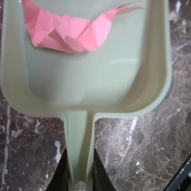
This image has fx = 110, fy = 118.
Prompt: So how far away from us is the pale green dustpan near (79, 79) in this picture in meters?
Response: 0.109

Prompt: The surface at (131, 163) is further than the surface at (139, 64) by how much in meters?
Response: 0.039

Prompt: Need depth of the surface at (32, 8) from the camera. In meters, please.
Response: 0.099

